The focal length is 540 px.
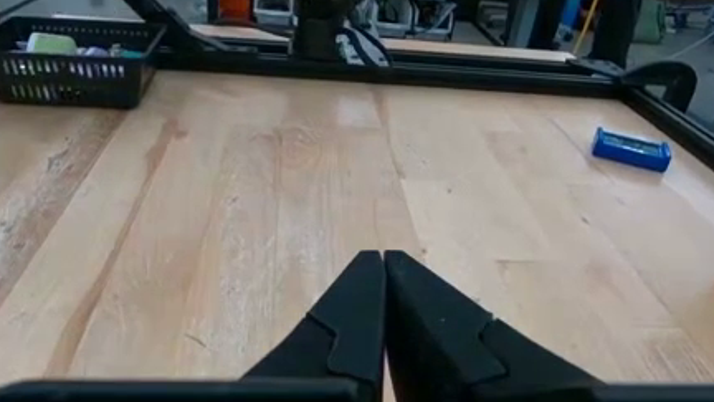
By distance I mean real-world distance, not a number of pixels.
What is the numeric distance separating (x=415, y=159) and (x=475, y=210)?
81 mm

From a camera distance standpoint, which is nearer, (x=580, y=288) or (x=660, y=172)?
(x=580, y=288)

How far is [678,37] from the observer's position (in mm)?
3551

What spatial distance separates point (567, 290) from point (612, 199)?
5.37 inches

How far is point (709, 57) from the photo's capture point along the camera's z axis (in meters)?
3.336

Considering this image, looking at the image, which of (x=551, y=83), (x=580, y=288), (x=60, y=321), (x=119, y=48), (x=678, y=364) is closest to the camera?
(x=60, y=321)

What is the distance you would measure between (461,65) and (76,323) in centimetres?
50.7

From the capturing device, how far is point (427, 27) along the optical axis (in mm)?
1996

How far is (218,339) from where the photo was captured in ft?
0.890

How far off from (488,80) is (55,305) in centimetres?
49.5

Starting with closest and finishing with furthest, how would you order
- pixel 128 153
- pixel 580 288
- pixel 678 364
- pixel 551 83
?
pixel 678 364, pixel 580 288, pixel 128 153, pixel 551 83

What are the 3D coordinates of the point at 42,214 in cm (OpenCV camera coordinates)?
(-20.5, 0.9, 33.7)

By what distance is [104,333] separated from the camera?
10.48 inches

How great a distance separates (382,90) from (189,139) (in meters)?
0.234

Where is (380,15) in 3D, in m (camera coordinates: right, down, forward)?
(0.090, -0.713, 2.035)

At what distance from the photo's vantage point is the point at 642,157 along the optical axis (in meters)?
0.484

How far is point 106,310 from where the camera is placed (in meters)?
0.278

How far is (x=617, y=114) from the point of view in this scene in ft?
1.954

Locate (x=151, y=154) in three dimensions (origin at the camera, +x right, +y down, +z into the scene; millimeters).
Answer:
(-164, -37, 417)

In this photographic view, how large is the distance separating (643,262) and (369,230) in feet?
0.606

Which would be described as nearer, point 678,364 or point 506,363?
point 506,363

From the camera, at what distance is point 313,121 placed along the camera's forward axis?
500mm
